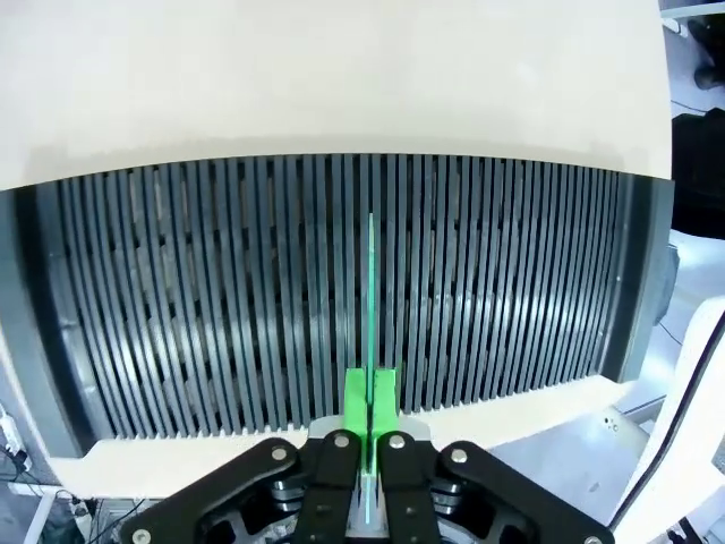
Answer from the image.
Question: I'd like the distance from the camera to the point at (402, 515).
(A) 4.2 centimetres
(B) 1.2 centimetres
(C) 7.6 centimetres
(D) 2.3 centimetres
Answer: (C)

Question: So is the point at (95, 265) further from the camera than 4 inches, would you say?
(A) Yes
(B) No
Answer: (A)

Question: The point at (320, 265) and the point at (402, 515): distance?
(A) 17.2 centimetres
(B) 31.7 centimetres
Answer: (A)

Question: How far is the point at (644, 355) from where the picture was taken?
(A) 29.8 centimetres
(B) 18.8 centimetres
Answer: (A)

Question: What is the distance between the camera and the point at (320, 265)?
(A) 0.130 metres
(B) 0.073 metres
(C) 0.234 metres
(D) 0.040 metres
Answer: (C)

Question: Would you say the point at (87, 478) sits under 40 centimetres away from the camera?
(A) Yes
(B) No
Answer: (A)

